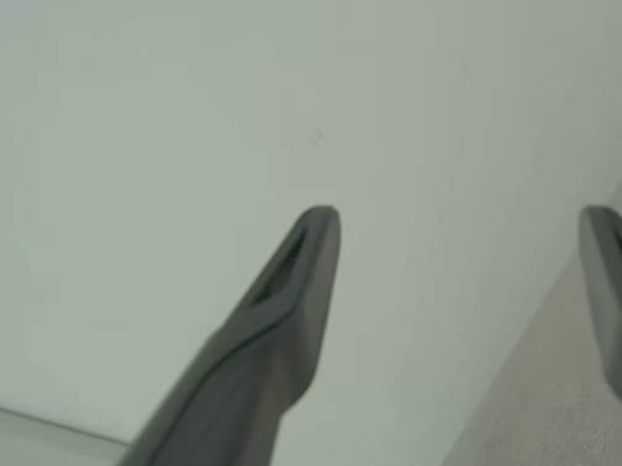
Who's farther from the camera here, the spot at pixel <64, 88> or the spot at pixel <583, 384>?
spot at pixel <64, 88>

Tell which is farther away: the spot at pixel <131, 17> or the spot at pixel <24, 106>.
spot at pixel <24, 106>

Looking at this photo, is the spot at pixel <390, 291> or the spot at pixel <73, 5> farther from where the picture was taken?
spot at pixel <390, 291>

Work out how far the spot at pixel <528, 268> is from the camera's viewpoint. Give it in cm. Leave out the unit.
68.3

